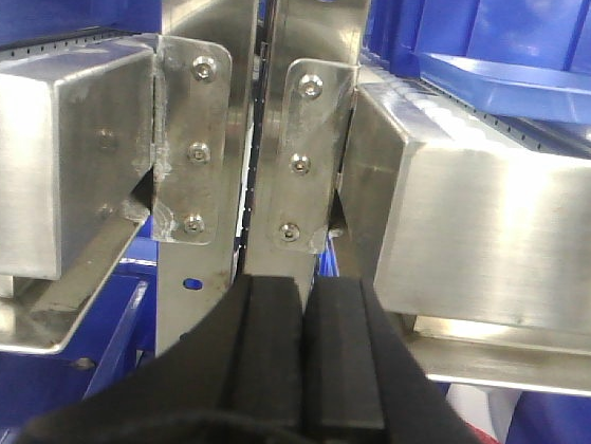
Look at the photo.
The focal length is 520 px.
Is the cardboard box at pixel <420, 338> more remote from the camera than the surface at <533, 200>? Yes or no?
I don't see a cardboard box.
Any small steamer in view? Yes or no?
No
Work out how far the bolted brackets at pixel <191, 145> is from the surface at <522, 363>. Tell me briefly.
I get 204 millimetres.
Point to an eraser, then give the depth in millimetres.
I can't find the eraser in this picture.
